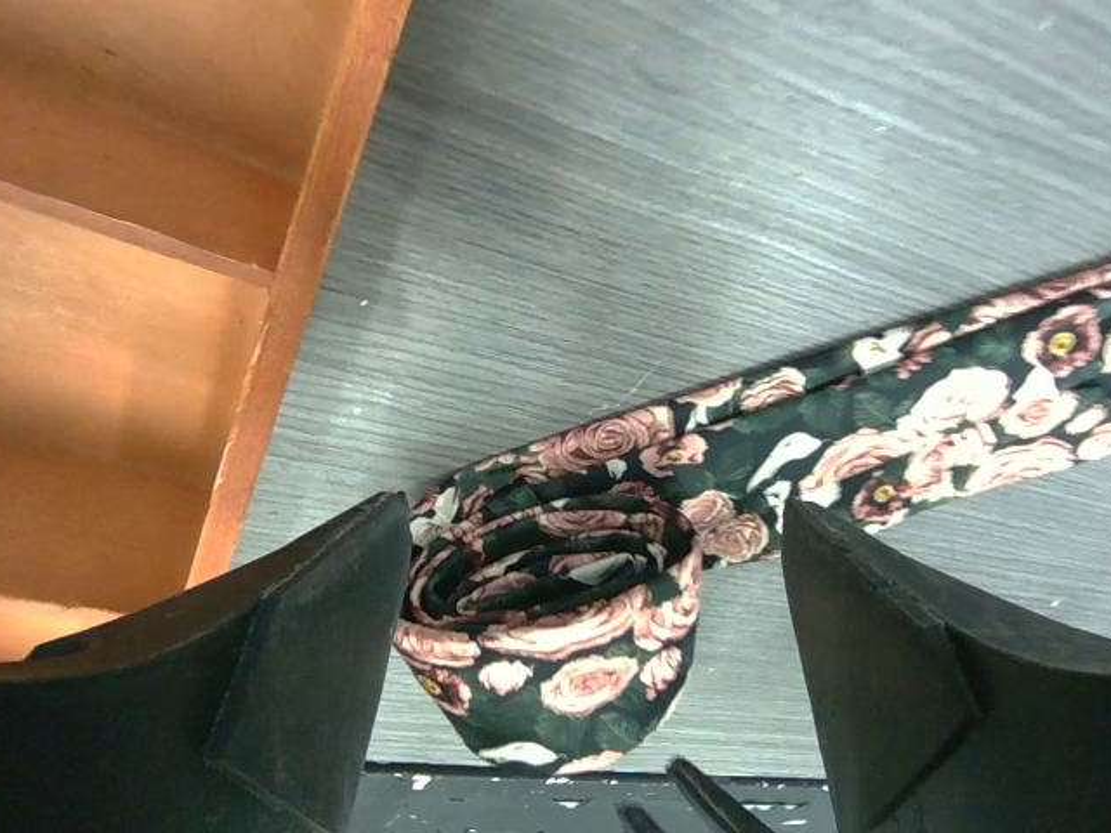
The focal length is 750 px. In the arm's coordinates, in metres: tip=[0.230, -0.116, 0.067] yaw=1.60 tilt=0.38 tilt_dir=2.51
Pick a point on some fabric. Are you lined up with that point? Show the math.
Fabric: at (1047, 377)
Spot straight below the gripper: (545, 377)
Offset right in the picture ≈ 0.147 m
Offset up in the picture ≈ -0.012 m
Picture right, in the arm's axes = (cos(yaw), sin(yaw)) = (cos(1.60), sin(1.60)) = (-0.029, 1.000)
Picture up, in the arm's axes = (-sin(yaw), cos(yaw)) = (-1.000, -0.029)
Move = offset right × picture right + offset up × picture up = 0.147 × (-0.029, 1.000) + (-0.012) × (-1.000, -0.029) = (0.008, 0.147) m
Goal = tip + move = (0.230, -0.116) + (0.008, 0.147) = (0.238, 0.031) m
Length of the move = √(0.008² + 0.147²) = 0.147 m
Lined up (within 0.02 m)? 0.147 ≥ 0.02, so no
